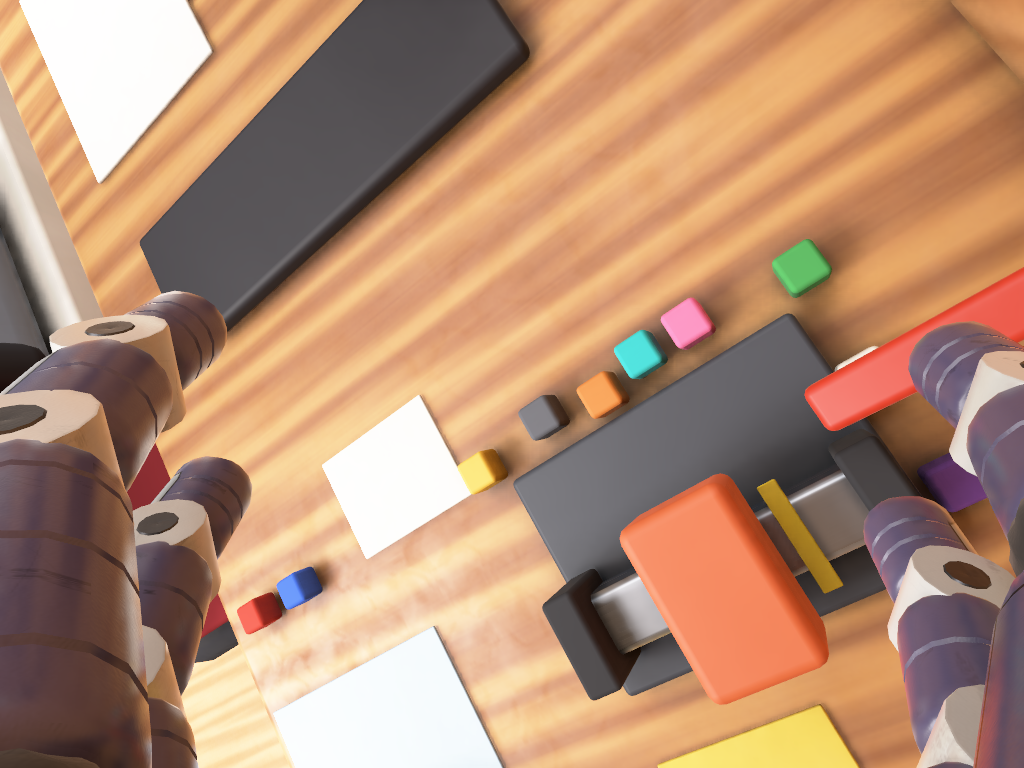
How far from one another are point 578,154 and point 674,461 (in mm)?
251

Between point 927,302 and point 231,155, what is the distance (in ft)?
2.00

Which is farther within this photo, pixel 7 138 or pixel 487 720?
pixel 7 138

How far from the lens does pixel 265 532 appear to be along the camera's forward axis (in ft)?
2.05

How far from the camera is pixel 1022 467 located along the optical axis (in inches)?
4.52

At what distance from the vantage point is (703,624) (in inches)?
13.37

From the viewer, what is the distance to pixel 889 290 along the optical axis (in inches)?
15.93

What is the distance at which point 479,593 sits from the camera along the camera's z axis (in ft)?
1.73

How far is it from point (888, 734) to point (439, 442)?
0.38 meters

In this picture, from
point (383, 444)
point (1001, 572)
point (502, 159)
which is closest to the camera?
point (1001, 572)

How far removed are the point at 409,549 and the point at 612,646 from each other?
0.22 m

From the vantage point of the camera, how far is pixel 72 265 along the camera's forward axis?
171.8cm

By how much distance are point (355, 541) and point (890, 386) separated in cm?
45.9

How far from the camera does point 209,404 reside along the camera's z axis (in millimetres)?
658

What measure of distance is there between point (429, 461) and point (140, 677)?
47.2 centimetres

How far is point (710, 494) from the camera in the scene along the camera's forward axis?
13.34 inches

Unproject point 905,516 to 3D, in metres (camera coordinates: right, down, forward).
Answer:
(0.122, 0.041, 0.192)

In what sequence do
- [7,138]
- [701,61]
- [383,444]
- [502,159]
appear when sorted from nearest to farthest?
[701,61]
[502,159]
[383,444]
[7,138]

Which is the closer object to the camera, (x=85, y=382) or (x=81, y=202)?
(x=85, y=382)

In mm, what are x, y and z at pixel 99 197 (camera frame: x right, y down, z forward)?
(-488, -221, 733)

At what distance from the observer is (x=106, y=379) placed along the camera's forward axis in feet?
0.43

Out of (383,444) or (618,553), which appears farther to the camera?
(383,444)

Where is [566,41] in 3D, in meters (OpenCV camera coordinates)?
(0.044, -0.274, 0.495)
